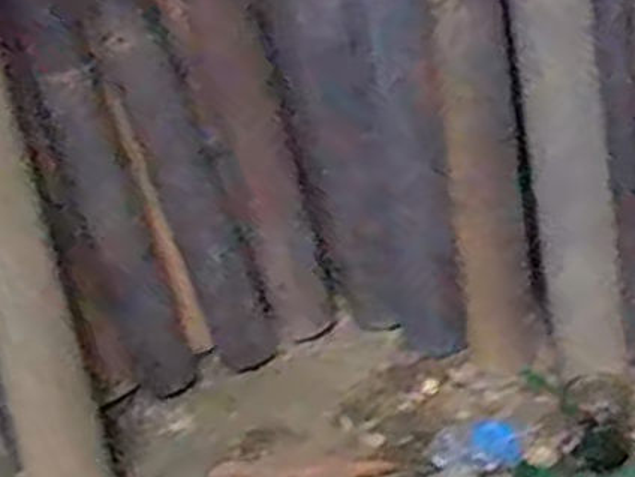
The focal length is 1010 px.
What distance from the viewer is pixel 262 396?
1.184 metres

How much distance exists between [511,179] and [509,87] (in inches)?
4.24

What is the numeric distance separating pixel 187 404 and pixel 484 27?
0.542 meters

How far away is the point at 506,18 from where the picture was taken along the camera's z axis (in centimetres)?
101.3

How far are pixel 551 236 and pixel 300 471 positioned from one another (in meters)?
0.370

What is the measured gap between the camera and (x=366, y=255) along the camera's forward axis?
120.8 centimetres

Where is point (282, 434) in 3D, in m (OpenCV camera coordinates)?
(-0.037, 0.215, 1.137)

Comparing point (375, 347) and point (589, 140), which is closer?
point (589, 140)

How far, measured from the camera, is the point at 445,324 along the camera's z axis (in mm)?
1198

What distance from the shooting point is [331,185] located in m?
1.165

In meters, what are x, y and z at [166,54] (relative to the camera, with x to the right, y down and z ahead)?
(-0.157, -0.194, 1.065)

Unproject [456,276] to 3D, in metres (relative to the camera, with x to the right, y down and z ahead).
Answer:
(0.164, 0.045, 1.184)

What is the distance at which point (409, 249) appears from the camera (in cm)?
119.6

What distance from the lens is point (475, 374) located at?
45.84 inches

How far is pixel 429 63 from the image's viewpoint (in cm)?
105.6

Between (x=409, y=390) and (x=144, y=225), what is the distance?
0.357m

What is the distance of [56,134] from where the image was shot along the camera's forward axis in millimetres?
1099

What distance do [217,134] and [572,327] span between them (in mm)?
450

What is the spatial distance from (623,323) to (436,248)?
0.767ft

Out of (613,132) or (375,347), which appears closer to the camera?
(613,132)

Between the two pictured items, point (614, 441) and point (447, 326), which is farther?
point (447, 326)
